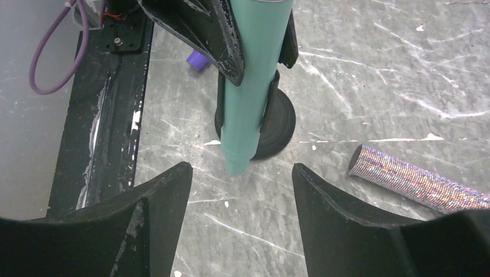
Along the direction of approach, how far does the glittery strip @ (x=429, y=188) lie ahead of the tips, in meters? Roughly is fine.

0.06 meters.

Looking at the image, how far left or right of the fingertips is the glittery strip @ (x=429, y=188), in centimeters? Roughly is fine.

Right 21 centimeters.

